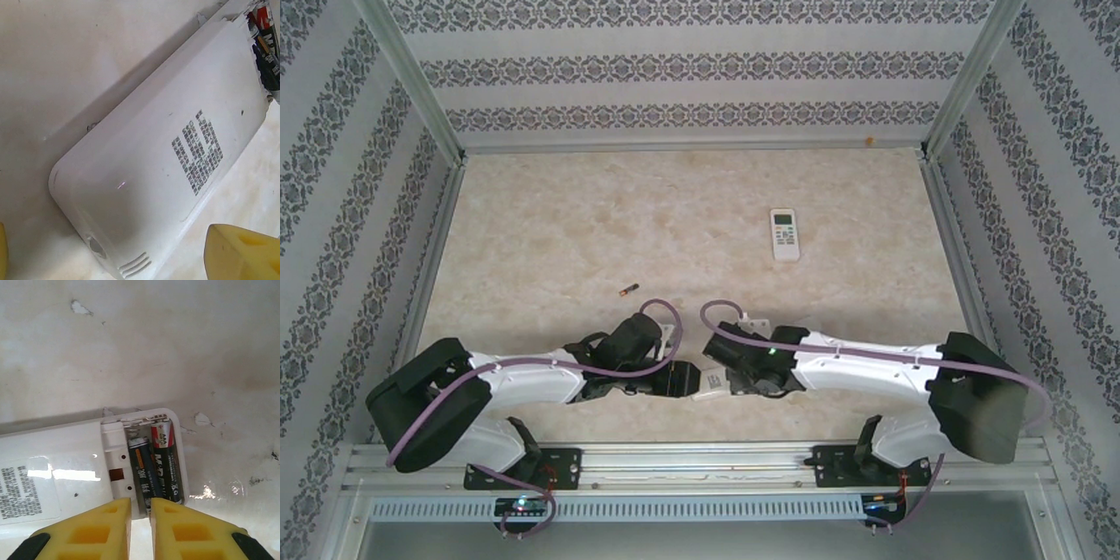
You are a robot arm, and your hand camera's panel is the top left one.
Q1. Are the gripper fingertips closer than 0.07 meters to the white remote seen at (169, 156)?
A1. yes

